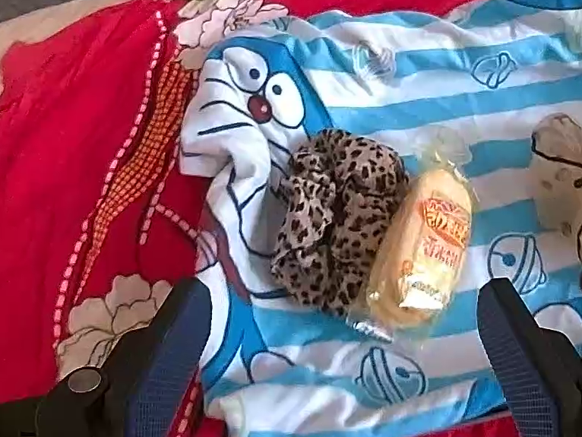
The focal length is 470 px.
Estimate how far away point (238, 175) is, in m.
0.240
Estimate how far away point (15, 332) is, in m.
0.216
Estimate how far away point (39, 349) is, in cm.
21.4
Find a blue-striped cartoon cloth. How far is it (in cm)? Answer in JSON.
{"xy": [298, 383], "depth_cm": 18.4}
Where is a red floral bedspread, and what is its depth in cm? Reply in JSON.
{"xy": [71, 218], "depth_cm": 26.5}
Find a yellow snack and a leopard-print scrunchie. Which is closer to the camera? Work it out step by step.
Yellow snack: at (412, 280), depth ≈ 20.9 cm
Leopard-print scrunchie: at (345, 187), depth ≈ 26.1 cm
Depths: 20.9 < 26.1
Closer to the camera: yellow snack
